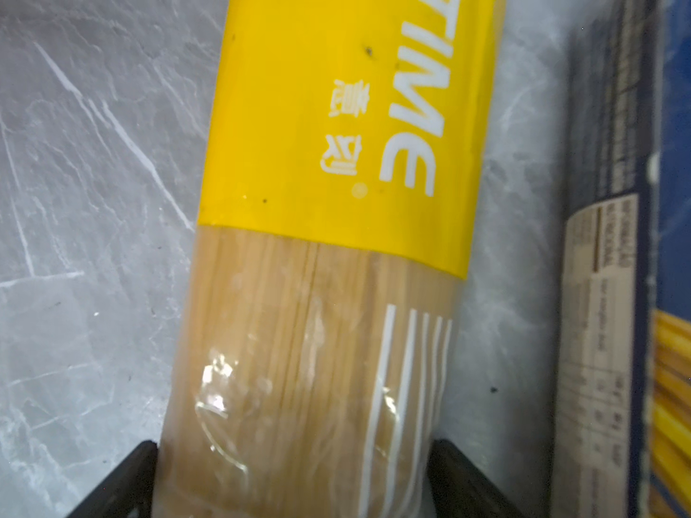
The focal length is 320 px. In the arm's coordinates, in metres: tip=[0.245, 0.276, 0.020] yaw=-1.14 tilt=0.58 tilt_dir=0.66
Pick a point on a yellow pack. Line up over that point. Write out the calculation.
Yellow pack: at (348, 123)
Where the gripper would land: (296, 457)
Gap right in the picture: about 0.016 m
Gap up in the picture: about 0.083 m
Picture right, in the arm's axes = (cos(yaw), sin(yaw)) = (cos(-1.14), sin(-1.14)) = (0.418, -0.909)
Picture up, in the arm's axes = (-sin(yaw), cos(yaw)) = (0.909, 0.418)
Move = gap right * picture right + gap up * picture up = 0.016 * (0.418, -0.909) + 0.083 * (0.909, 0.418) = (0.082, 0.020) m
Goal = tip + move = (0.245, 0.276) + (0.082, 0.020) = (0.327, 0.296) m
Length of the move = sqrt(0.082^2 + 0.020^2) = 0.084 m
Already lined up (within 0.02 m)? 0.084 >= 0.02, so no
